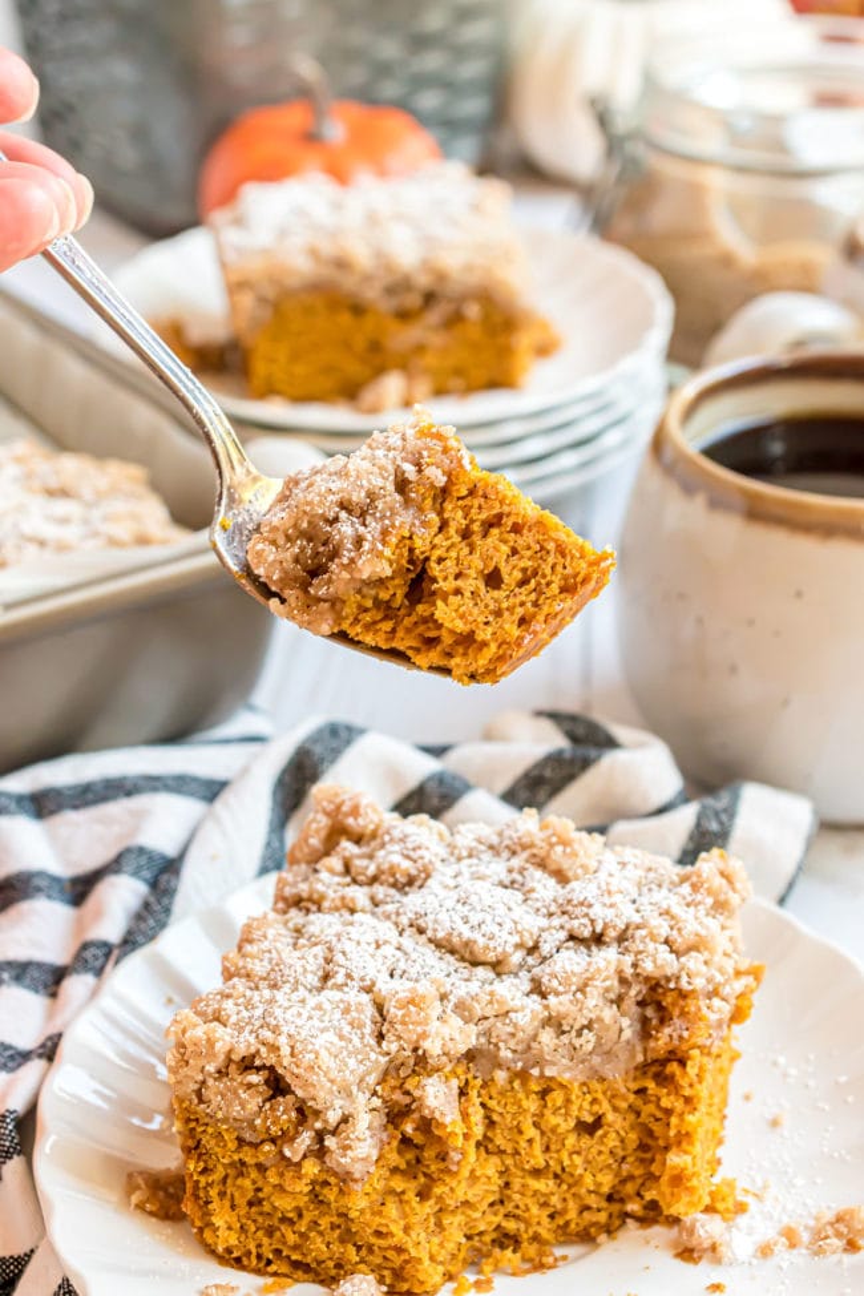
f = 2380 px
How far apart are the orange pumpkin at <313, 141> and the white plate at <562, 289> in real space, point to point? 118 millimetres
From this vantage point, how far off is the spot at <844, 1014>? 389 millimetres
how far away is the pumpkin coffee cake at <423, 554> from the camera in this shot 365 millimetres
How far does the silver fork at <208, 415> sit from the spot at <859, 375>? 143 millimetres
From this vantage point, how far off is the silver fork at <208, 415>? 392 millimetres
Which of the orange pumpkin and the spot at <747, 456> is the camera farther from? the orange pumpkin
